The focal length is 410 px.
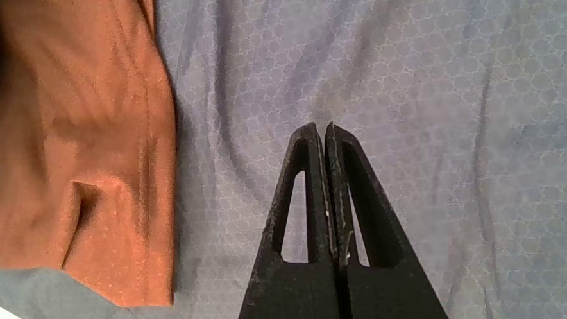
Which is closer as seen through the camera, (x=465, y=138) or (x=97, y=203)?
(x=465, y=138)

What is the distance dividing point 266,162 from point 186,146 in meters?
0.057

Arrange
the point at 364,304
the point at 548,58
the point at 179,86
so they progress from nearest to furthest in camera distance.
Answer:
the point at 364,304 < the point at 548,58 < the point at 179,86

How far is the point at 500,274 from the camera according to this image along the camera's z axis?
190mm

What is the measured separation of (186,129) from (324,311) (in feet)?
0.633

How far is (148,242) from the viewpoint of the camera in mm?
262

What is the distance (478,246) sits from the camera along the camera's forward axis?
0.193 metres

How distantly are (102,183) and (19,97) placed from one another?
0.369ft

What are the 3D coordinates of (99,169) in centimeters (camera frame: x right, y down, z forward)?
(-11.9, 0.6, 26.8)

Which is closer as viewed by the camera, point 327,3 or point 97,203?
point 327,3

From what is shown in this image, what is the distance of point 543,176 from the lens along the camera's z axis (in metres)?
0.178

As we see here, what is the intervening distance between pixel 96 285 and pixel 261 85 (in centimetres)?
17.9

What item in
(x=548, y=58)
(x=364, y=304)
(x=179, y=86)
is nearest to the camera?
(x=364, y=304)

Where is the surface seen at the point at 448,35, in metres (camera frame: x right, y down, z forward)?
(0.074, -0.056, 0.185)

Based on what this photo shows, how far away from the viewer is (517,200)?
0.603 ft

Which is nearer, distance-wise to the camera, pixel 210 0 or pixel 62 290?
pixel 210 0

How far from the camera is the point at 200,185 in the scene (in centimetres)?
25.1

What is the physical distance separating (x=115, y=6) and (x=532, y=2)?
23.0 centimetres

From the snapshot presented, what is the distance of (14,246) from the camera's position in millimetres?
318

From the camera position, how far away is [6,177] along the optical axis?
315mm

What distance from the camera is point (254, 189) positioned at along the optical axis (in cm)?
23.1

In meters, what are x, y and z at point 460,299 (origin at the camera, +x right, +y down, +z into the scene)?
(0.085, 0.067, 0.199)

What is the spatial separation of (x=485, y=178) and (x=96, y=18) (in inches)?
9.81
